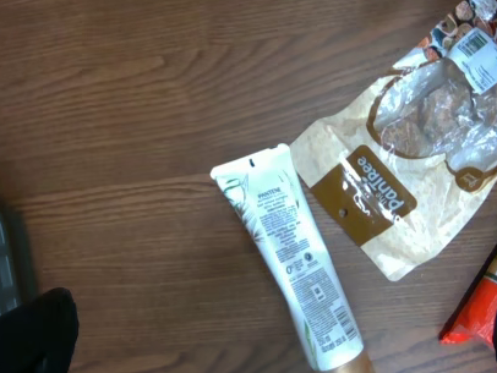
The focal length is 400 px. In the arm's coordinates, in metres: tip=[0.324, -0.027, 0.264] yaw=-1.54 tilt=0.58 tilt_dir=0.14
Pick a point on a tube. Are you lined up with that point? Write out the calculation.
Tube: pixel (257, 180)
Going straight down, the gripper lands at: (299, 247)
Offset right in the picture ≈ -0.036 m
Offset up in the picture ≈ 0.056 m
Picture right, in the arm's axes = (cos(yaw), sin(yaw)) = (cos(-1.54), sin(-1.54)) = (0.031, -1.000)
Picture up, in the arm's axes = (-sin(yaw), cos(yaw)) = (1.000, 0.031)
Move = offset right × picture right + offset up × picture up = -0.036 × (0.031, -1.000) + 0.056 × (1.000, 0.031) = (0.055, 0.038) m
New position = tip + move = (0.324, -0.027) + (0.055, 0.038) = (0.379, 0.011) m
Distance to move = √(0.055² + 0.038²) = 0.067 m
Lined up (within 0.02 m)? 0.067 ≥ 0.02, so no
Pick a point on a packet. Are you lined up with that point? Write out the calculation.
Packet: pixel (402, 162)
Going straight down, the gripper lands at: (299, 247)
Offset right in the picture ≈ 0.086 m
Offset up in the picture ≈ 0.071 m
Picture right, in the arm's axes = (cos(yaw), sin(yaw)) = (cos(-1.54), sin(-1.54)) = (0.031, -1.000)
Picture up, in the arm's axes = (-sin(yaw), cos(yaw)) = (1.000, 0.031)
Move = offset right × picture right + offset up × picture up = 0.086 × (0.031, -1.000) + 0.071 × (1.000, 0.031) = (0.074, -0.084) m
New position = tip + move = (0.324, -0.027) + (0.074, -0.084) = (0.398, -0.111) m
Distance to move = √(0.074² + (-0.084)²) = 0.112 m
Lined up (within 0.02 m)? 0.112 ≥ 0.02, so no
